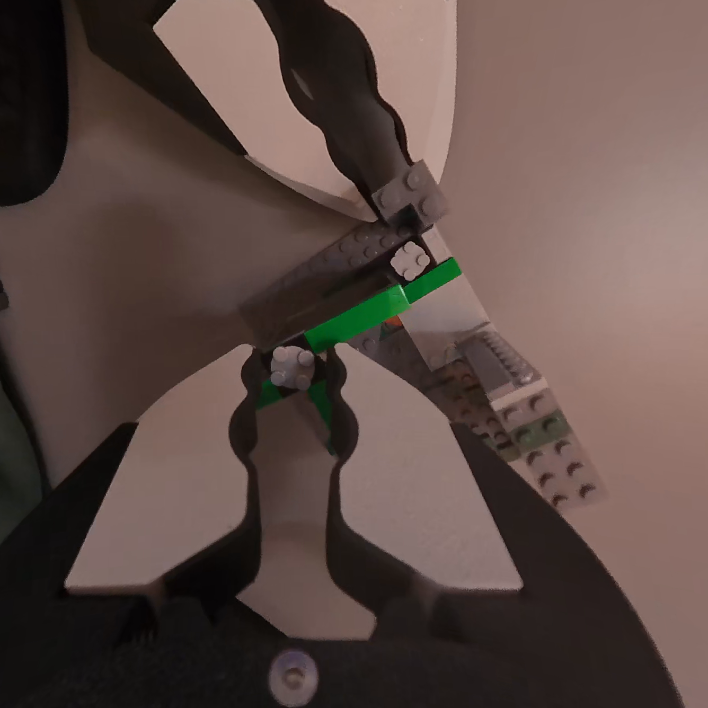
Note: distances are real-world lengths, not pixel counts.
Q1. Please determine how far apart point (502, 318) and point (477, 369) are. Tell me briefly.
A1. distance from point (502, 318) to point (477, 369) is roughly 59 mm

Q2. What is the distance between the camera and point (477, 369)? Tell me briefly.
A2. From the lens, point (477, 369) is about 153 mm away.

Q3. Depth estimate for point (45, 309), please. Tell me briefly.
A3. The camera sees point (45, 309) at a depth of 220 mm.

